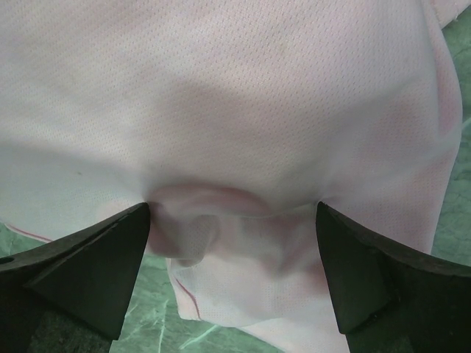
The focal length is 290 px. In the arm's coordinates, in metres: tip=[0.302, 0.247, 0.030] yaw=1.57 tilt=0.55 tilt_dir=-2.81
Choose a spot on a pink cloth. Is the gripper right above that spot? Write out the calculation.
Pink cloth: pixel (231, 114)
Spot straight below the gripper: (230, 210)
Offset right in the picture ≈ 0.003 m
Offset up in the picture ≈ 0.051 m
Picture right, in the arm's axes = (cos(yaw), sin(yaw)) = (cos(1.57), sin(1.57)) = (0.001, 1.000)
Picture up, in the arm's axes = (-sin(yaw), cos(yaw)) = (-1.000, 0.001)
Move = offset right × picture right + offset up × picture up = 0.003 × (0.001, 1.000) + 0.051 × (-1.000, 0.001) = (-0.051, 0.003) m
Target = tip + move = (0.302, 0.247) + (-0.051, 0.003) = (0.251, 0.250) m
Distance to move = √((-0.051)² + 0.003²) = 0.051 m
Lined up (within 0.02 m)? 0.051 ≥ 0.02, so no
